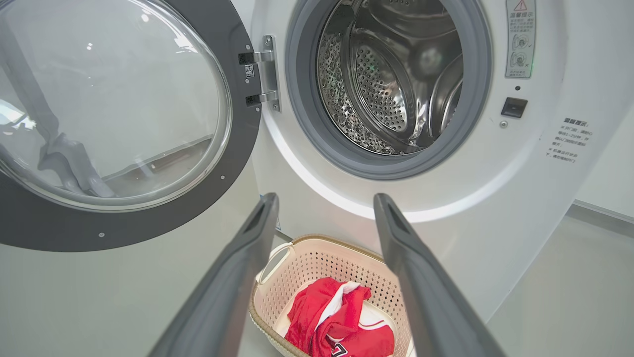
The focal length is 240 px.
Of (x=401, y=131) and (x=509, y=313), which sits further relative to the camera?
(x=401, y=131)

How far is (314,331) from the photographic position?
1.170ft

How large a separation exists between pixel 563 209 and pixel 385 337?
12.91 inches

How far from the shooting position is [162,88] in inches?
11.56

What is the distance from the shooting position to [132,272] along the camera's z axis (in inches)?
23.21

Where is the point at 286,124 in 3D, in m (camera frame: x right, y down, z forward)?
(-0.056, -0.105, 0.481)

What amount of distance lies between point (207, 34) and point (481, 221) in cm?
45.1

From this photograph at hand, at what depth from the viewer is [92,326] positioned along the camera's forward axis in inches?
18.85

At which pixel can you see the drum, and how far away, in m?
(391, 84), 0.650 m

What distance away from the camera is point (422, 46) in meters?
0.565

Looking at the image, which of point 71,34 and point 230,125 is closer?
point 71,34

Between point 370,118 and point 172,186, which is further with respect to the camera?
point 370,118

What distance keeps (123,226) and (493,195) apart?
49.9cm

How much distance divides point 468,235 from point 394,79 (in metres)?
0.456

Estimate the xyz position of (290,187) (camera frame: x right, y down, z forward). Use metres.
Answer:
(-0.055, 0.021, 0.535)

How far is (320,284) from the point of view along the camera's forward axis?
46.9cm

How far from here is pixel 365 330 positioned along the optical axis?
424mm

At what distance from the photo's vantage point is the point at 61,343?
447 mm
